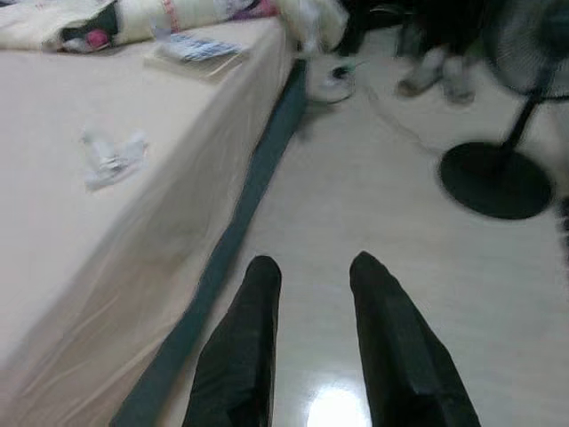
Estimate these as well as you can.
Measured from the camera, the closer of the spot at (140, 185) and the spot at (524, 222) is the spot at (140, 185).
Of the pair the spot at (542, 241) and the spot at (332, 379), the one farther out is the spot at (542, 241).
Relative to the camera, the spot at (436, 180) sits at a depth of 1139 mm.
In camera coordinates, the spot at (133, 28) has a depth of 846 mm.
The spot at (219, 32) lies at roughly 895 mm from the camera.
